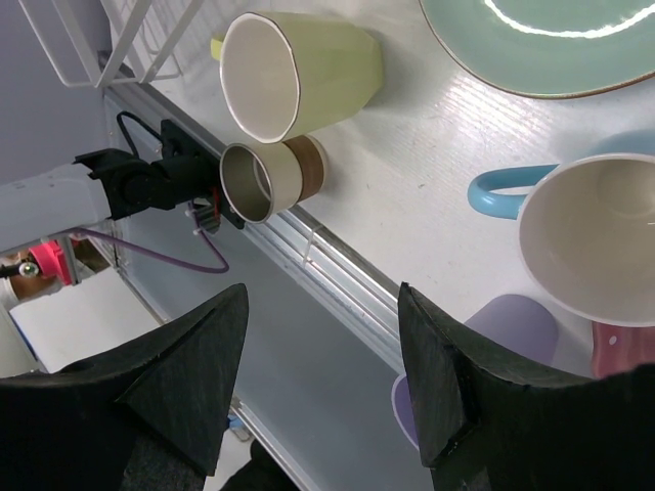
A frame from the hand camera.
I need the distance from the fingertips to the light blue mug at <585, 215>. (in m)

0.187 m.

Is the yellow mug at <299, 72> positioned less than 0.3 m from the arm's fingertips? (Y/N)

Y.

